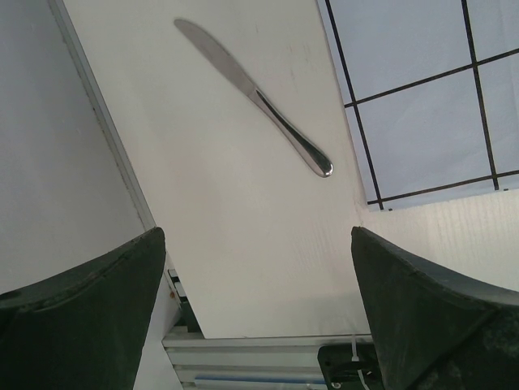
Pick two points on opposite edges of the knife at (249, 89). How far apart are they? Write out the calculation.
True size ~ 18.5 cm
Edge pixels: (183, 20), (330, 174)
Apparent size = sqrt((330 - 183)**2 + (174 - 20)**2) = 213 px
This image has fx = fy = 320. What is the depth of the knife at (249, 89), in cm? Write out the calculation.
Distance = focal length * true size / apparent size = 320 * 18.5 / 213 = 27.8 cm
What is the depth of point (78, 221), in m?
0.353
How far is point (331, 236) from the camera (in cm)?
29.3
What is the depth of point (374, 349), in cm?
31.6
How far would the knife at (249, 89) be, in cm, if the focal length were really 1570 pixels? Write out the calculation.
Distance = focal length * true size / apparent size = 1570 * 18.5 / 213 = 136.4 cm
